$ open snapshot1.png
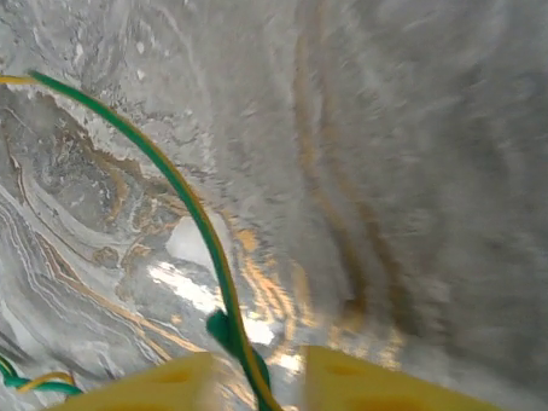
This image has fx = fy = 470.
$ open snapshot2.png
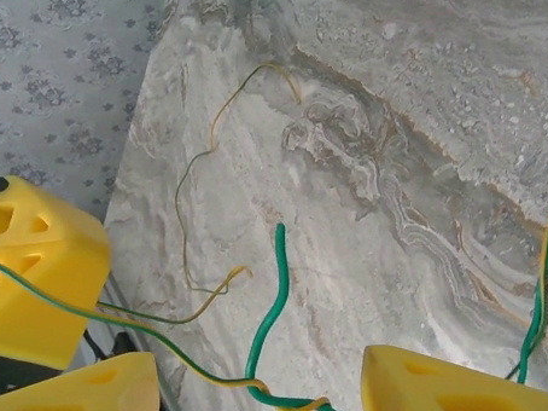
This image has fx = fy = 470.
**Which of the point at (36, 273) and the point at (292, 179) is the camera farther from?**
The point at (292, 179)

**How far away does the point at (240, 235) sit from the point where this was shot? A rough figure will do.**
39 cm

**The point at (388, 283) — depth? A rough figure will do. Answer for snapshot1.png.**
11 cm

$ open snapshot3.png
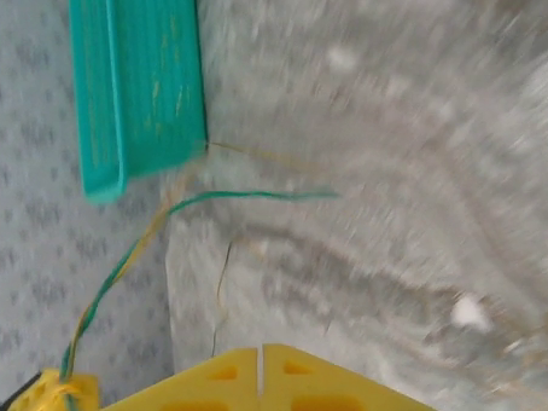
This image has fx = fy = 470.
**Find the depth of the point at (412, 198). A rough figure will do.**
28 cm

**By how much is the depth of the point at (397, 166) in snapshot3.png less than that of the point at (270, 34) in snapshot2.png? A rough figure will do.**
9 cm

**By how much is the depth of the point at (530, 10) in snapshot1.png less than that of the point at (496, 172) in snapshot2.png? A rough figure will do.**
14 cm

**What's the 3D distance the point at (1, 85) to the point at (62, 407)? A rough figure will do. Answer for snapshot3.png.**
57 cm

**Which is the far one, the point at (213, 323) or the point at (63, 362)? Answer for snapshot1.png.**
The point at (63, 362)

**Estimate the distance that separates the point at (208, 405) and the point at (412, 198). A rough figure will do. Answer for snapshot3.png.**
23 cm

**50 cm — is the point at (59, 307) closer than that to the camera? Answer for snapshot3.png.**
No

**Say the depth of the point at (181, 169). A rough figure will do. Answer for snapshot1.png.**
12 cm

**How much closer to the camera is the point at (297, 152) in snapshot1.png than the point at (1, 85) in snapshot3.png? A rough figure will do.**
54 cm

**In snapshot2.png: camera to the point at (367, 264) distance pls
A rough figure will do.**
28 cm

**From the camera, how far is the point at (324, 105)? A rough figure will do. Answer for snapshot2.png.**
32 cm

